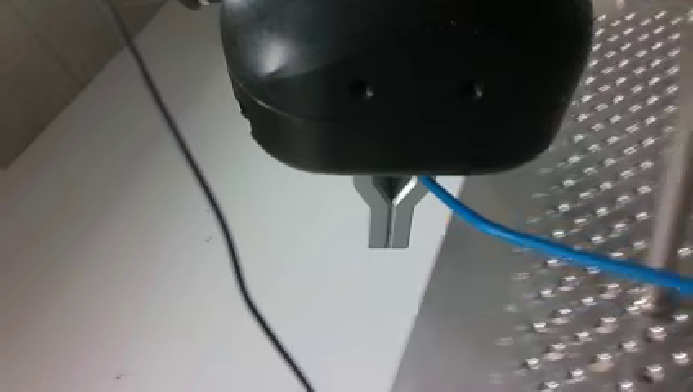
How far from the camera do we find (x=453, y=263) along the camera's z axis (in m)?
0.293

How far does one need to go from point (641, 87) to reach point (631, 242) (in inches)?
5.17

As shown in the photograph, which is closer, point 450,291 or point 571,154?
point 450,291

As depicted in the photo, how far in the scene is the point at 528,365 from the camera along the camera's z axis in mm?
243

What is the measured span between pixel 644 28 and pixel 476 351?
11.32 inches

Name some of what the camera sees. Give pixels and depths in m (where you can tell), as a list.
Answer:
- blurred post (670, 203): 0.189 m
- cable (541, 244)

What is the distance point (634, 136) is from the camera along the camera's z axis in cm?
31.2

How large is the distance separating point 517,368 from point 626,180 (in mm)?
134

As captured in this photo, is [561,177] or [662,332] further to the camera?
[561,177]

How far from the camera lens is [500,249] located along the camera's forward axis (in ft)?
0.951

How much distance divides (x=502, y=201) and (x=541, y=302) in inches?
2.89

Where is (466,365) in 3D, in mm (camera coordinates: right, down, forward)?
(58, 78, 252)

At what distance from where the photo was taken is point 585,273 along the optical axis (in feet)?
0.867

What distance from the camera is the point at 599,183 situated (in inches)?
11.74

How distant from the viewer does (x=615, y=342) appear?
0.238 meters

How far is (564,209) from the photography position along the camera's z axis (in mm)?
295

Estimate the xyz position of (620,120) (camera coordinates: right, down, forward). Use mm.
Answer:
(174, -60, 324)

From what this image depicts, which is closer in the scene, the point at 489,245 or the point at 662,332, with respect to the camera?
the point at 662,332
